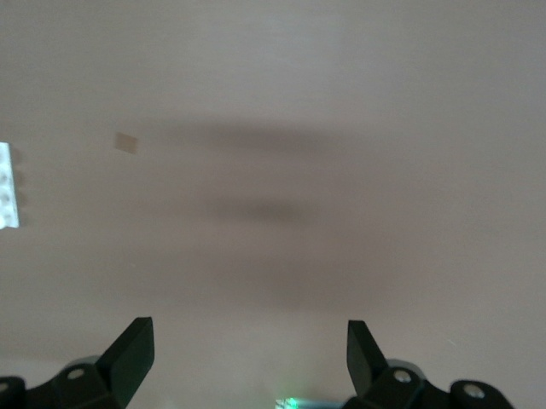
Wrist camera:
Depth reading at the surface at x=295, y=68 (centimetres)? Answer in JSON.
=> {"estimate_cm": 42.2}
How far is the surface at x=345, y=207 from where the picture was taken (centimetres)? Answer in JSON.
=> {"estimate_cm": 49.0}
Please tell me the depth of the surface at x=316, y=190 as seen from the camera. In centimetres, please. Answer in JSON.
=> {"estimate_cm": 48.0}
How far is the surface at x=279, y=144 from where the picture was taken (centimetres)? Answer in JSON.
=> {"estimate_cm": 45.7}
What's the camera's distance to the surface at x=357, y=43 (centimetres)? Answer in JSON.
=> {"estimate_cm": 41.2}
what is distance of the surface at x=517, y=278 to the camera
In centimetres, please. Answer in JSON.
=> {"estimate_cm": 53.4}
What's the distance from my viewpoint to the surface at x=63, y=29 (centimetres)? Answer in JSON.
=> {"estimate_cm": 40.5}
